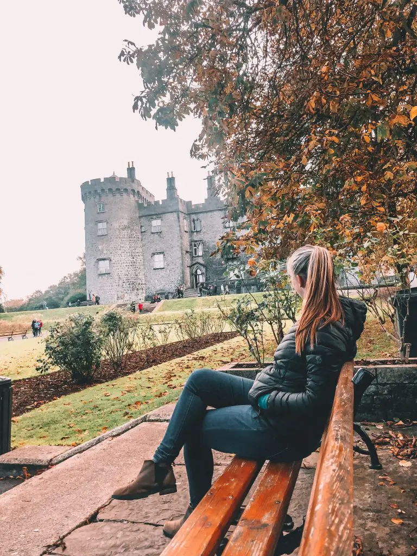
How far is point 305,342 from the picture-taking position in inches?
82.0

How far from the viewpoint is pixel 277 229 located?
23.0 ft

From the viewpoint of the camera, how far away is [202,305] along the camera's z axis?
102 feet

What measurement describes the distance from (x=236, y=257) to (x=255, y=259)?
0.71m

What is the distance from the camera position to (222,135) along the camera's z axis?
212 inches

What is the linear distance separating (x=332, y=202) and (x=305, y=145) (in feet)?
2.89

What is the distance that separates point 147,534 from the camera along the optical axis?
2.55 metres

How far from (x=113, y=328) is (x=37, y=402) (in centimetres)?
289

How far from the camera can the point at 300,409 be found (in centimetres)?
202

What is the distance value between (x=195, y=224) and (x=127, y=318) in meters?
35.0

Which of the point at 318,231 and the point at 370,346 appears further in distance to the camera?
the point at 370,346

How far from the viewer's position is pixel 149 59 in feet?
16.6

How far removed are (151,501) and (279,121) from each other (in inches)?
205

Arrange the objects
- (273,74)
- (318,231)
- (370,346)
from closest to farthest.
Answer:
(318,231) → (273,74) → (370,346)

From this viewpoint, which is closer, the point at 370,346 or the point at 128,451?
the point at 128,451

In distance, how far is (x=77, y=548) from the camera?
2.44 metres

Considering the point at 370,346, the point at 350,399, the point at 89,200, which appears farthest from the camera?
the point at 89,200

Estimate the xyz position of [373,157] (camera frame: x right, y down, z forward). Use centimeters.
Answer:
(226, -165, 579)

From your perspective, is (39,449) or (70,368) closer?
(39,449)

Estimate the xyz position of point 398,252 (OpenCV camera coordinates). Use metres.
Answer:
(2.06, -0.28, 4.58)

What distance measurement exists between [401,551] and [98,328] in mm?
7987

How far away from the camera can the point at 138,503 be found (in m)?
3.03

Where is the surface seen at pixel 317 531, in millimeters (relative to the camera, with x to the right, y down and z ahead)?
(230, 532, 888)
